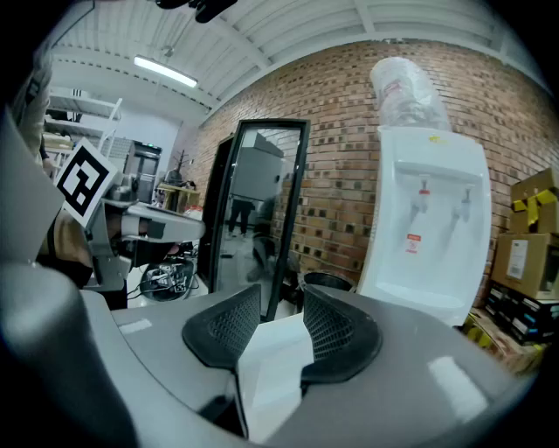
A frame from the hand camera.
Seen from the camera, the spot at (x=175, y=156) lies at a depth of 275.5 centimeters.
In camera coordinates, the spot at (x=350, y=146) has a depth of 66.4 centimeters.
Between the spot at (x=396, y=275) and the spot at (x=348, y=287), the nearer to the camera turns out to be the spot at (x=396, y=275).
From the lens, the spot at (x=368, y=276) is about 25.3 centimeters away.
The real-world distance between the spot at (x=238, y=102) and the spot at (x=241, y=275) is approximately 241.9 centimeters.
